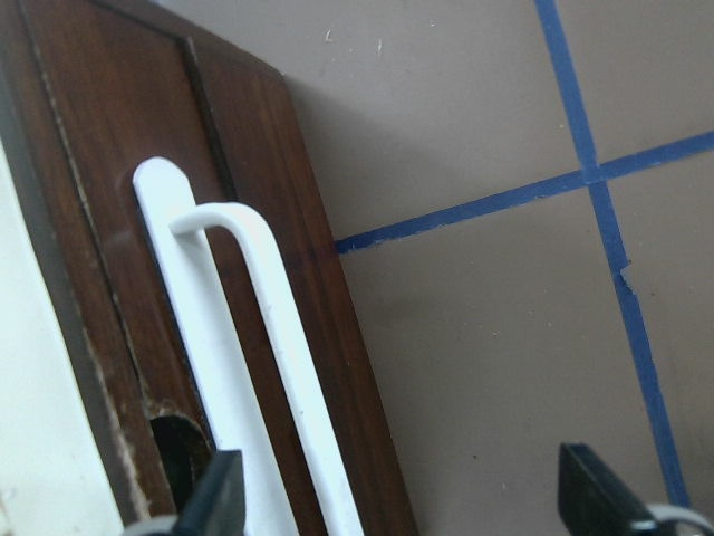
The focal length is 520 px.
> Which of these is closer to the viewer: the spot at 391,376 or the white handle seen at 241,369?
For the spot at 391,376 versus the white handle seen at 241,369, closer to the camera is the white handle seen at 241,369.
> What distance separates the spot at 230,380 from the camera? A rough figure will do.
The range from the camera to the spot at 230,380 is 0.18 meters.
